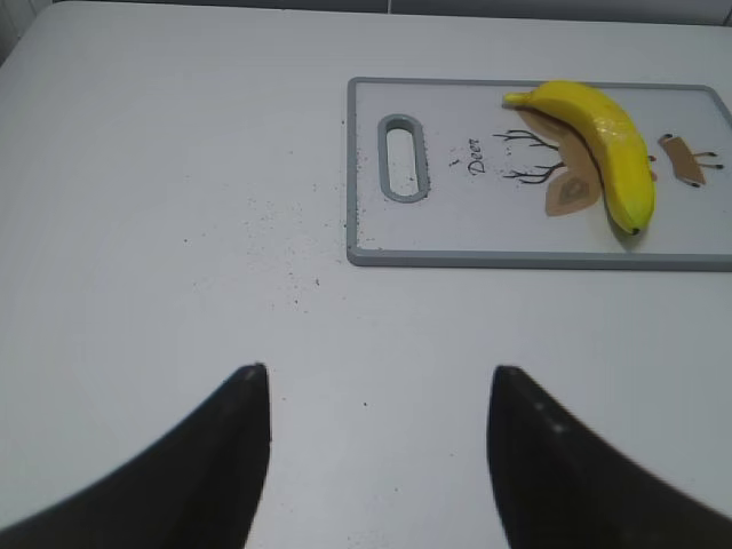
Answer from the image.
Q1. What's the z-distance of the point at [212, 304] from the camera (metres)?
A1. 0.389

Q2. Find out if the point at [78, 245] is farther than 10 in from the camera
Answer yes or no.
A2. yes

